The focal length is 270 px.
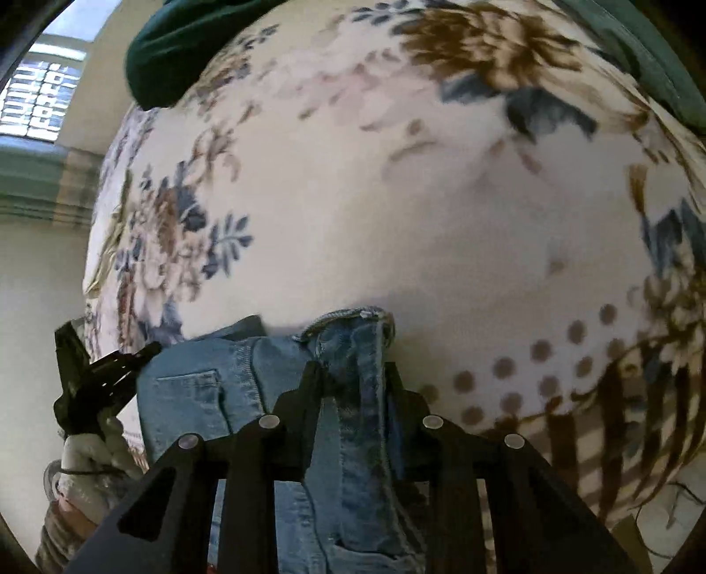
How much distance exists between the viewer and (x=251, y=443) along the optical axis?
0.06m

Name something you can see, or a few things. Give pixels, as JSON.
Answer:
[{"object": "pants", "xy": [247, 375]}, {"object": "bedspread", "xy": [397, 212]}]

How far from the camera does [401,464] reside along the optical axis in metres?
0.06

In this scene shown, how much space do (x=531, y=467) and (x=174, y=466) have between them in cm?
9.1

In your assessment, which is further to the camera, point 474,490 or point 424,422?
point 424,422

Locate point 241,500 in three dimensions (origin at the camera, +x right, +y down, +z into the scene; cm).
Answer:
(-2.3, 4.3, 4.3)

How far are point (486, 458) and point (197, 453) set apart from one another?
77mm

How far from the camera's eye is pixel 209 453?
0.06 metres

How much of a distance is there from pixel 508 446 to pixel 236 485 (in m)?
0.07

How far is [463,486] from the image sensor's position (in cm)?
4.6

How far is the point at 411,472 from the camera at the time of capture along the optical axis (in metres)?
0.06

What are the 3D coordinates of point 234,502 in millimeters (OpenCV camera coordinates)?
(-25, 43, 42)

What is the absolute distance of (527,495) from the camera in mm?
39

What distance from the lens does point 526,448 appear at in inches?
2.14

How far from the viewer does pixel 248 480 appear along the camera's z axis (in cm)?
4.9
